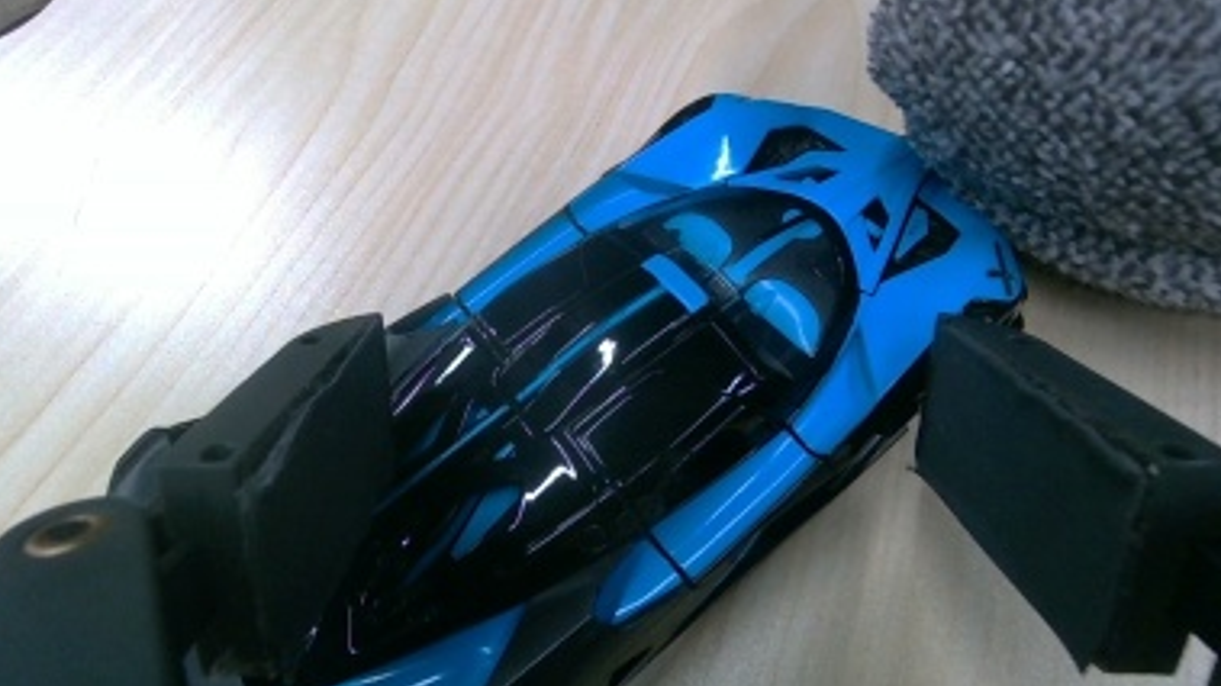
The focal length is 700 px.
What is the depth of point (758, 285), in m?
0.11
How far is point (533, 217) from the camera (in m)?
0.16
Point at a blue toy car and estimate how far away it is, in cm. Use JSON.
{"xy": [658, 384], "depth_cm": 9.4}
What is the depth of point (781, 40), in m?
0.17
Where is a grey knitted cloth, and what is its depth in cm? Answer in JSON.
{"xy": [1071, 40], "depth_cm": 9.0}
